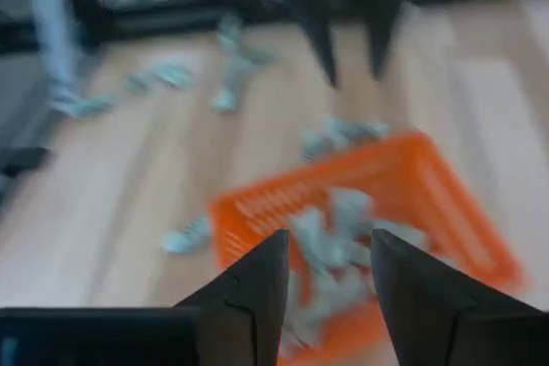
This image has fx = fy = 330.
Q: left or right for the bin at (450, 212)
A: right
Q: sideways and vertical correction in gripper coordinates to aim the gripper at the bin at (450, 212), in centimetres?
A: right: 8.4 centimetres; down: 3.3 centimetres
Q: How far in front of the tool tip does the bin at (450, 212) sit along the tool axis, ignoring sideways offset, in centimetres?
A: 9.2 centimetres
